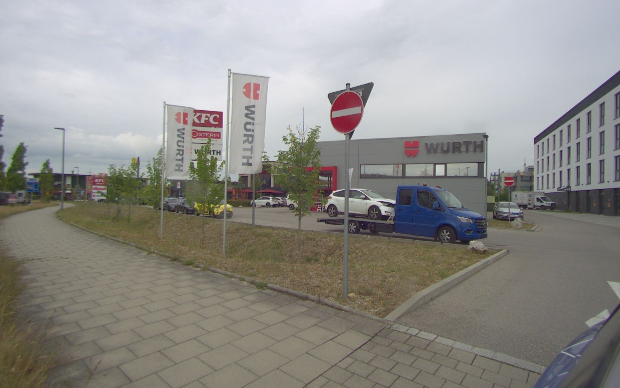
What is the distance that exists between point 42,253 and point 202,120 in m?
66.5

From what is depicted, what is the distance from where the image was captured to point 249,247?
16.0 m

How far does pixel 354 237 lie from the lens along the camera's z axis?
47.8 ft

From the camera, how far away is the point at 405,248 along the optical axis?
35.8ft

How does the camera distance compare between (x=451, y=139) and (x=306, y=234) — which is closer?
(x=306, y=234)

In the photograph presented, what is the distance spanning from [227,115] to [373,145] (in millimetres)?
18579

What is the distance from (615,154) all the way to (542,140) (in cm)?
3441

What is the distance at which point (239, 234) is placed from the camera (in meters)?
18.4

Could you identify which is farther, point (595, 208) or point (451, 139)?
point (595, 208)

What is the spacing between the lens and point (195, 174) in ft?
53.8

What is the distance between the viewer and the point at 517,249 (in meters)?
11.1

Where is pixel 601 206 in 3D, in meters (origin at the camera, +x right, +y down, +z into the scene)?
(34.27, 1.42, 38.83)

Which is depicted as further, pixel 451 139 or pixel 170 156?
pixel 451 139

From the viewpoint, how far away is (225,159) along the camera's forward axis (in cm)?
1570

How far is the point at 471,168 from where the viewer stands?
85.7 ft

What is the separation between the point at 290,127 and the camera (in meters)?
11.3

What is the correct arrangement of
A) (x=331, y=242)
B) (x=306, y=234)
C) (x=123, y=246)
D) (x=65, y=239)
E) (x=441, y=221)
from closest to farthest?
(x=123, y=246) → (x=65, y=239) → (x=441, y=221) → (x=331, y=242) → (x=306, y=234)

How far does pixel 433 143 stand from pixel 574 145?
35.0 m

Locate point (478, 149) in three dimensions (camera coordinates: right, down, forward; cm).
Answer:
(1326, -336, 2578)

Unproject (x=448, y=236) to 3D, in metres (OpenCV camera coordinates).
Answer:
(5.19, 1.51, 12.33)

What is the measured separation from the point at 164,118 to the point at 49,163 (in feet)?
153

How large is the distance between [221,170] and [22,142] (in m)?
31.1

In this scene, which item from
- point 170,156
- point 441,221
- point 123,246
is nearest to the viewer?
point 123,246
